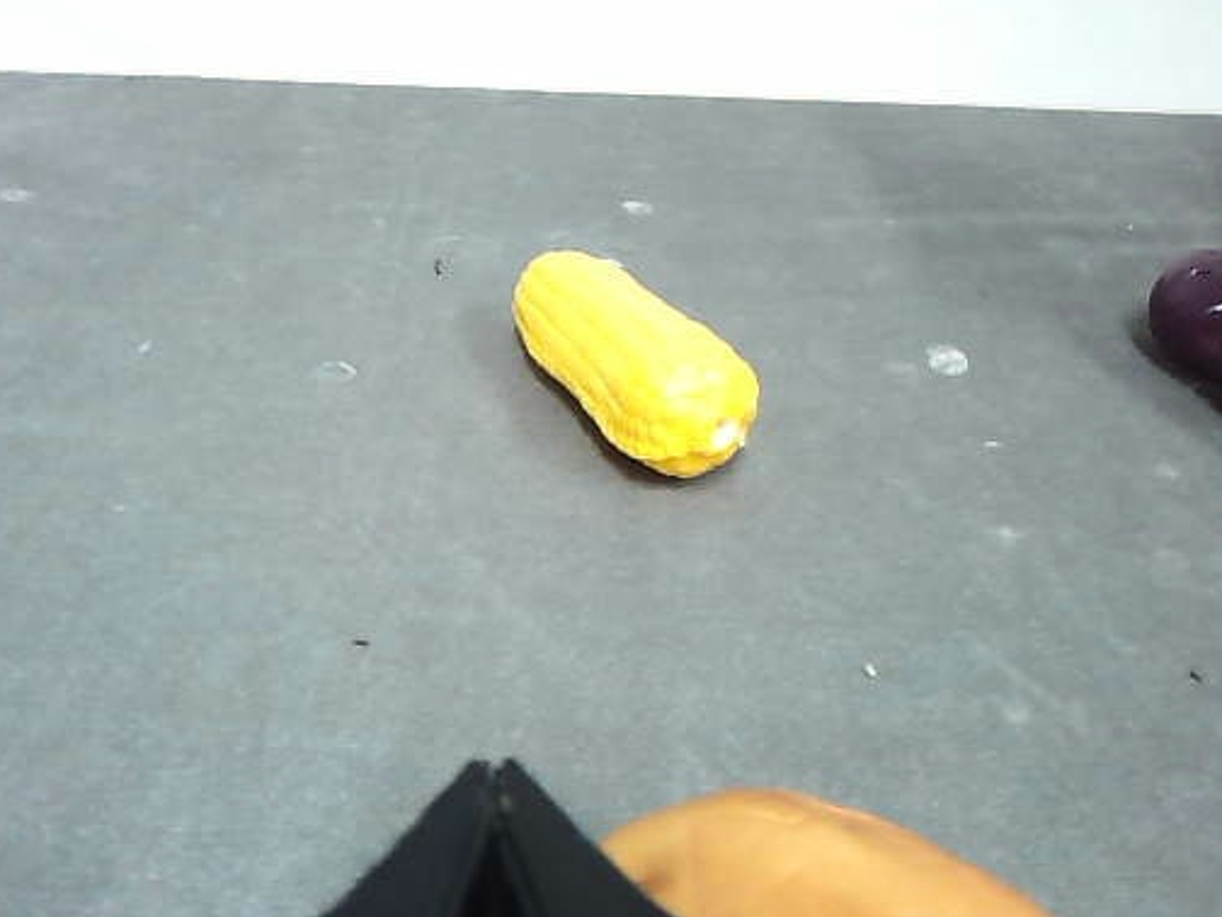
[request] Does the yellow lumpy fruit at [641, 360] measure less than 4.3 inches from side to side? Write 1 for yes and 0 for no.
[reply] 1
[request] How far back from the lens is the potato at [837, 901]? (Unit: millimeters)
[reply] roughly 138 millimeters
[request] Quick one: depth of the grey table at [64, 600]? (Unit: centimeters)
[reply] roughly 30.0 centimeters
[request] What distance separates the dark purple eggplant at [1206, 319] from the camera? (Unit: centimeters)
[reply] roughly 39.6 centimeters
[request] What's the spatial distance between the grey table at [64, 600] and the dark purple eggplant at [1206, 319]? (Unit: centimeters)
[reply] roughly 39.7 centimeters
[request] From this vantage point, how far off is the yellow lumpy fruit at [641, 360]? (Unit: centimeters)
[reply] roughly 34.1 centimeters
